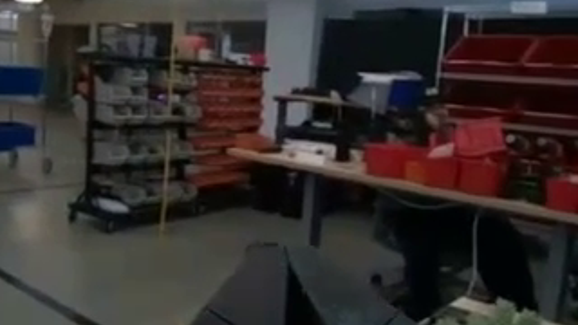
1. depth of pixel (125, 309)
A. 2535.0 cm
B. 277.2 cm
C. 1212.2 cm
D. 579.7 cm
B. 277.2 cm
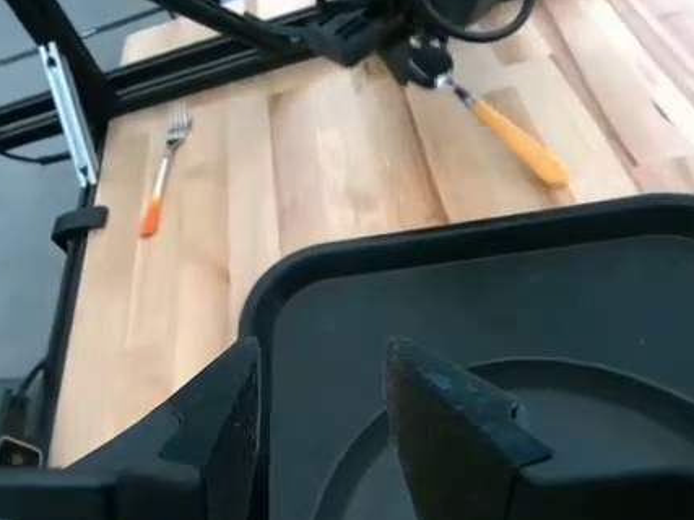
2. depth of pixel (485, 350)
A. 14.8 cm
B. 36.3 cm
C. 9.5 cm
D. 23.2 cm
B. 36.3 cm
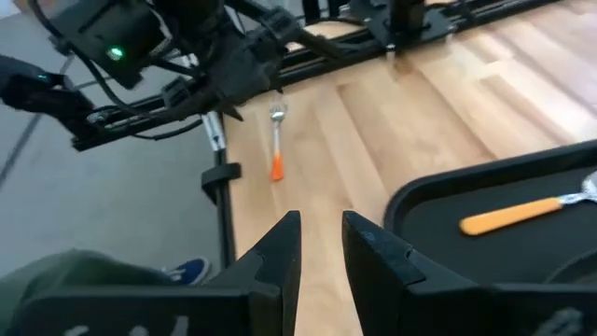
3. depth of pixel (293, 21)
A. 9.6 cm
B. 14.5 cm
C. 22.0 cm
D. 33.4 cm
D. 33.4 cm
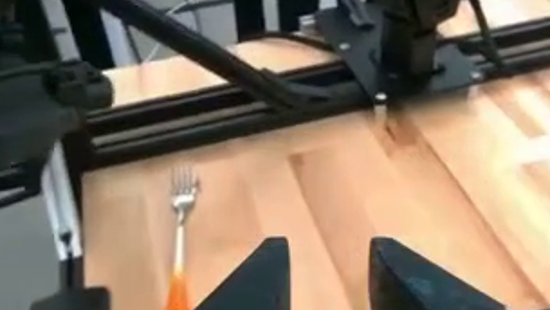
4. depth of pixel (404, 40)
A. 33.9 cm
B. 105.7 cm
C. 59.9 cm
C. 59.9 cm
